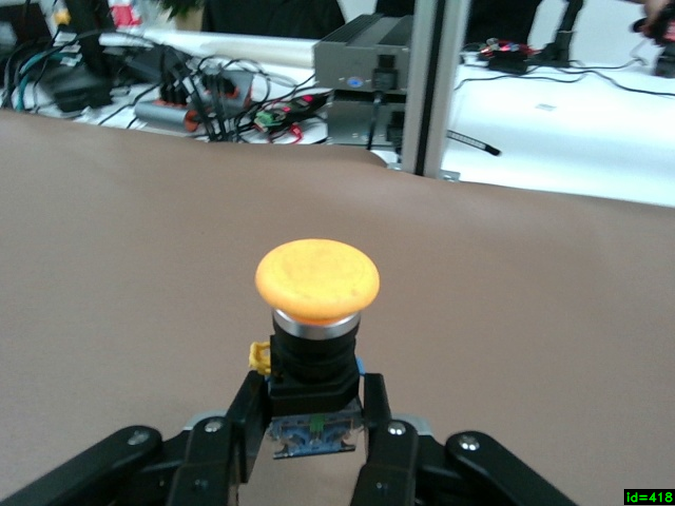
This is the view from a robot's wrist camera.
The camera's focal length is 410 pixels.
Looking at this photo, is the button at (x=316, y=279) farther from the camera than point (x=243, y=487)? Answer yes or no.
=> No
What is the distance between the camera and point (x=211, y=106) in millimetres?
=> 567 millimeters
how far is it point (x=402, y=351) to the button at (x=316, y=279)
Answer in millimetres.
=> 160 millimeters
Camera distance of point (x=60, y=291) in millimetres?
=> 307 millimeters
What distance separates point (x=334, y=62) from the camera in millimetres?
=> 490 millimeters
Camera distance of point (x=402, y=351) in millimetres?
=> 262 millimeters
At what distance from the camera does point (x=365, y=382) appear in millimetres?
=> 153 millimeters
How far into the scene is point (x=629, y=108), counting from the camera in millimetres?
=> 671 millimeters
